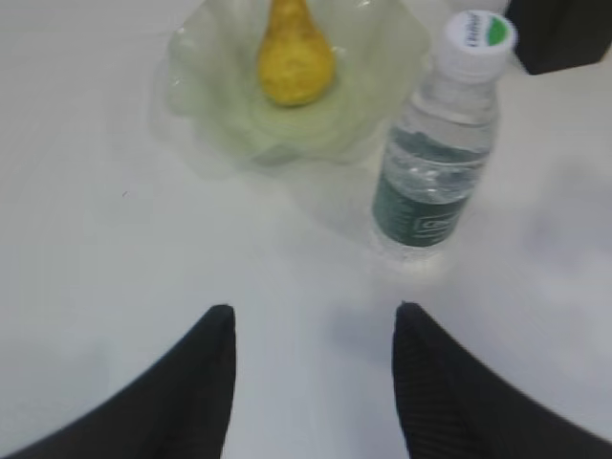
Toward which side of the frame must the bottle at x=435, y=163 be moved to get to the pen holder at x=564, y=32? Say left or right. right
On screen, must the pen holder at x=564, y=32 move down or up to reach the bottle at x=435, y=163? down
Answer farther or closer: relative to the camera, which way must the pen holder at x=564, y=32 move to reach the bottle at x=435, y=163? closer
